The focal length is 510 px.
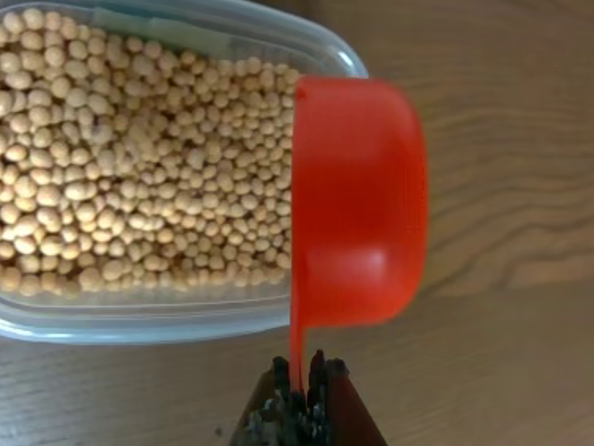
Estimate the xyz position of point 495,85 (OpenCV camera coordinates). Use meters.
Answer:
(0.132, -0.091, 0.342)

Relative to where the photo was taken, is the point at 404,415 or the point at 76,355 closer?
the point at 76,355

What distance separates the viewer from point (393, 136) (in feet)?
0.328

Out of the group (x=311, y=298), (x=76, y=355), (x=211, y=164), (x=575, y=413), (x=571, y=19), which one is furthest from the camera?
(x=575, y=413)

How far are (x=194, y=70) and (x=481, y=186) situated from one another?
0.726ft

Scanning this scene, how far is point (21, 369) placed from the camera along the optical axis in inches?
8.59

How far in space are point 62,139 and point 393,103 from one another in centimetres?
11.8

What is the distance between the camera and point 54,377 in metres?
0.225

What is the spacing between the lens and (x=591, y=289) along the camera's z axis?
0.408 metres

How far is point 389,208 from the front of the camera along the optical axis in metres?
0.097

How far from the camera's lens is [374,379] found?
0.310 metres

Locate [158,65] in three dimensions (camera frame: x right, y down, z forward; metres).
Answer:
(-0.051, -0.058, 0.187)

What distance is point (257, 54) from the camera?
0.656 feet

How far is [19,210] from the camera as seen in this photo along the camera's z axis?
16.3 centimetres

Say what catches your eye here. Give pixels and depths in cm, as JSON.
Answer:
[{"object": "red scoop", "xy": [360, 197], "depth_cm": 9.6}]

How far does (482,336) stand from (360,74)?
8.97 inches

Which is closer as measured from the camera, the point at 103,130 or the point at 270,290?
the point at 103,130

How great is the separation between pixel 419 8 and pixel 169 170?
199 mm
